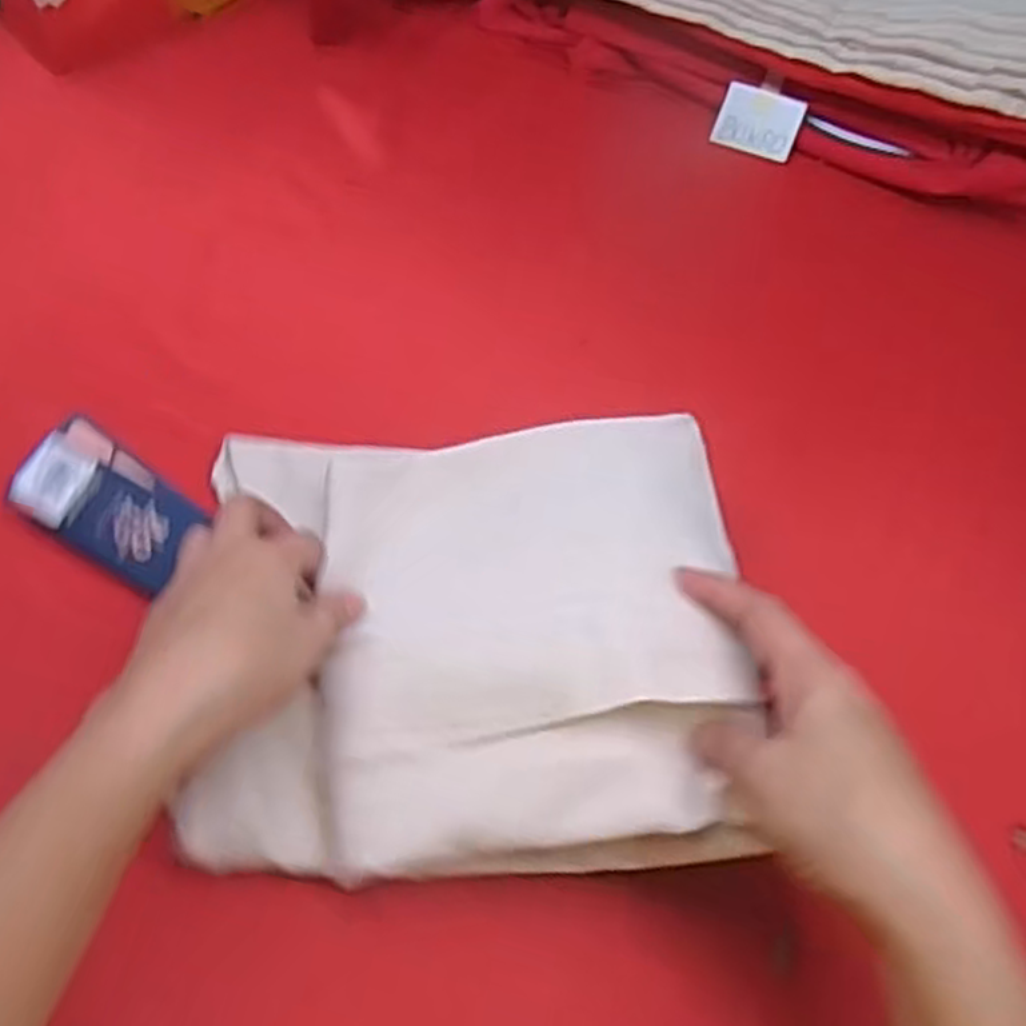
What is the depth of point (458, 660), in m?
0.414
